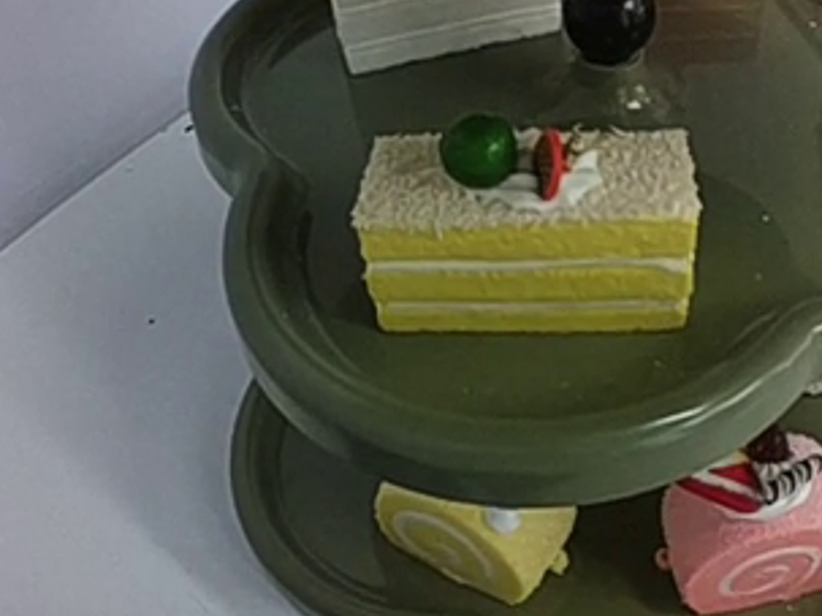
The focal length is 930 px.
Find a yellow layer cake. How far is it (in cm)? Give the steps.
Pixel: (459, 261)
Edges: (359, 235), (695, 231)
Apparent size = sqrt((695 - 359)^2 + (235 - 231)^2) = 336 px
Real size ≈ 6.4 cm
Depth = focal length * real size / apparent size = 930 * 6.4 / 336 = 17.7 cm
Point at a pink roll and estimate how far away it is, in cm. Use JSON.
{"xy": [731, 560], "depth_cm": 25.2}
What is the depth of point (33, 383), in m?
0.382
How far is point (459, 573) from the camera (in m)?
0.285
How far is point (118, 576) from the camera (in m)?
0.312
